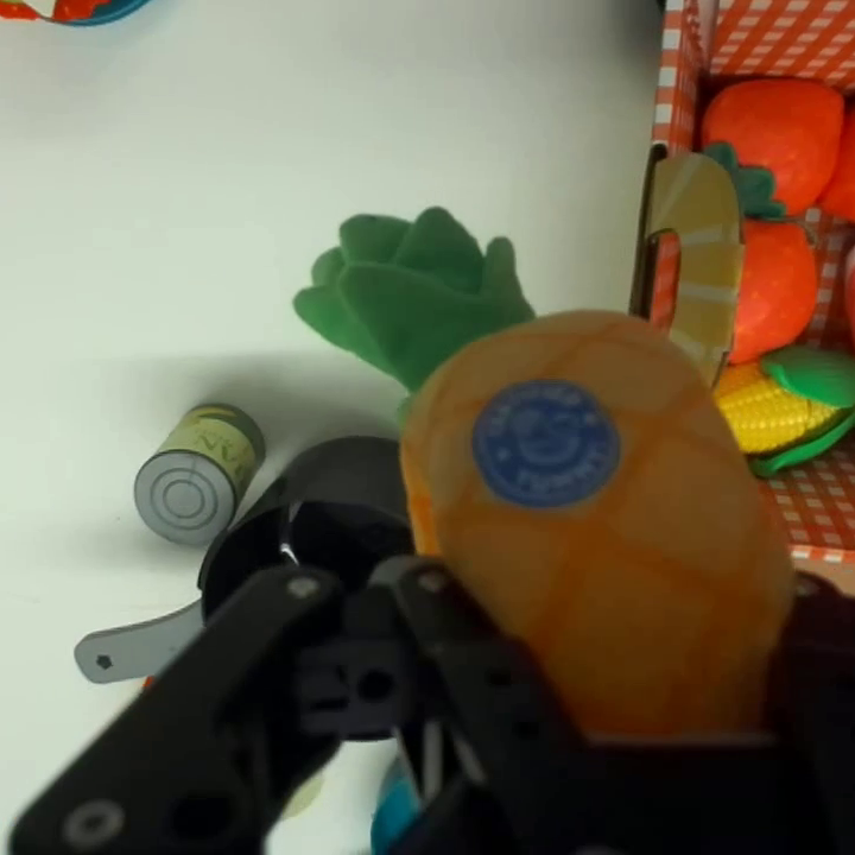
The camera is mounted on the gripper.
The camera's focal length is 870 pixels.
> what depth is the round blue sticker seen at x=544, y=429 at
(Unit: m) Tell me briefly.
Roughly 0.129 meters from the viewpoint.
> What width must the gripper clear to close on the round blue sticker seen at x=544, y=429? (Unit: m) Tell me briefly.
Maybe 0.021 meters.
